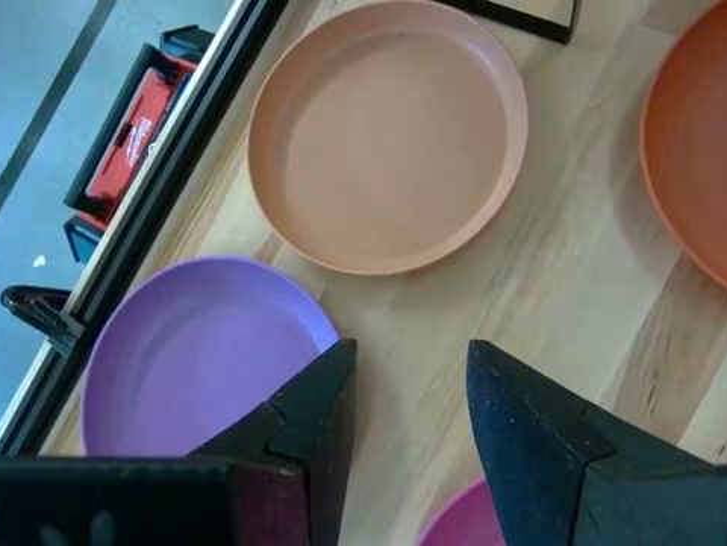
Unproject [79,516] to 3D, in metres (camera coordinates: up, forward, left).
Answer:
(-0.018, 0.036, 0.021)

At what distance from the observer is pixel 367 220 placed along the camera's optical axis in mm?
331

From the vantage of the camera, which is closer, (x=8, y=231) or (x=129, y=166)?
(x=129, y=166)

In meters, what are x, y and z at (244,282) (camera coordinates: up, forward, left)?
(-0.007, 0.334, 0.080)

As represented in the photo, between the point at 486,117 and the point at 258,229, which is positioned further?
the point at 258,229

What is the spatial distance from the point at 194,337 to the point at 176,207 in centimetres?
10.2

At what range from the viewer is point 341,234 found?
13.18 inches

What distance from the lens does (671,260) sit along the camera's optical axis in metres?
0.276

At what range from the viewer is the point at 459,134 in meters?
0.323

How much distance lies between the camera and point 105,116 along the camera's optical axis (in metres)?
1.591

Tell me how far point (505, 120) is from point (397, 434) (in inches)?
8.32

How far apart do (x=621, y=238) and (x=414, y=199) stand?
12.9cm

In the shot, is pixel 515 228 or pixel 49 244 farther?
pixel 49 244

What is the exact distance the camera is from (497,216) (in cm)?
30.7

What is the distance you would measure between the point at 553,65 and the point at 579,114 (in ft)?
0.124

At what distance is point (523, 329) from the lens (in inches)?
11.54

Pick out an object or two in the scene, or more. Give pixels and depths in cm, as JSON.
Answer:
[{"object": "purple plate", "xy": [196, 364], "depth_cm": 34.5}]

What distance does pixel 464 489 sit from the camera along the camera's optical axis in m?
0.263
